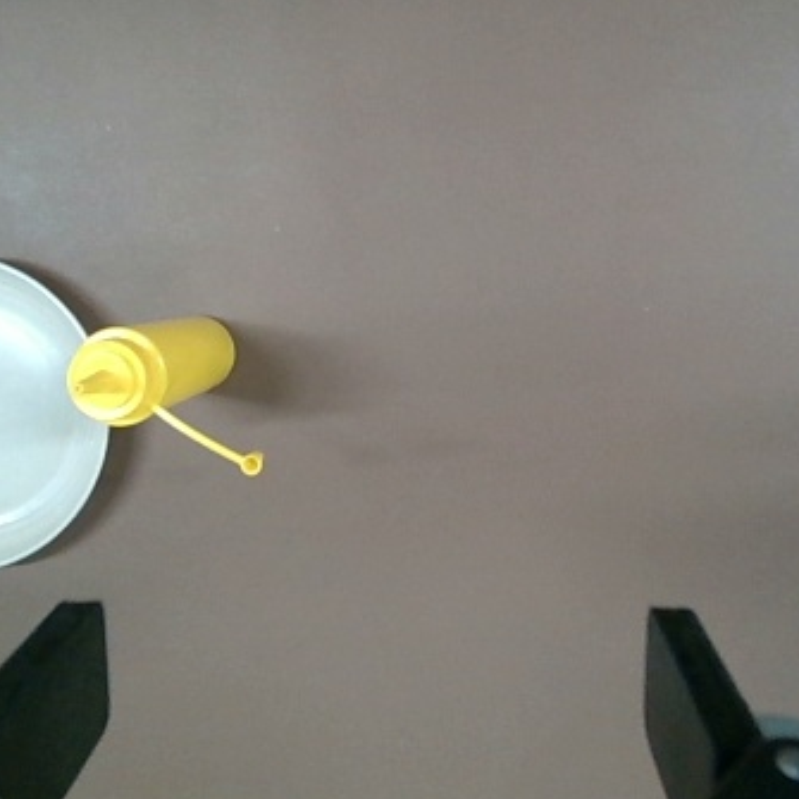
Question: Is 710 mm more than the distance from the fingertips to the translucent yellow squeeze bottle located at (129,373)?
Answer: Yep.

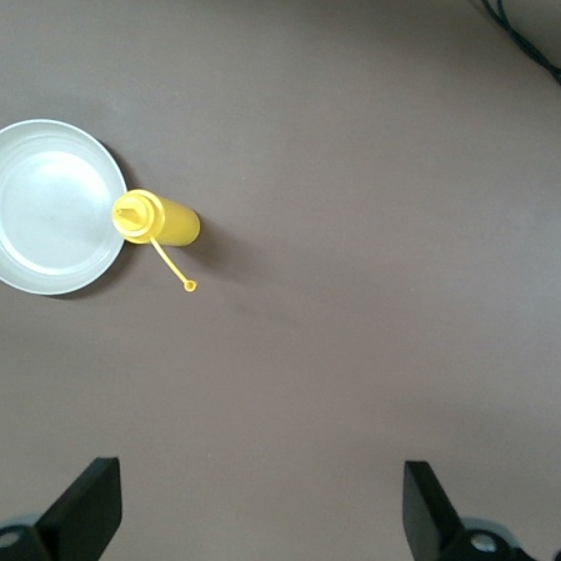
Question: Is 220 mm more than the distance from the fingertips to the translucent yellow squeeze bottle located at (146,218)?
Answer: Nope.

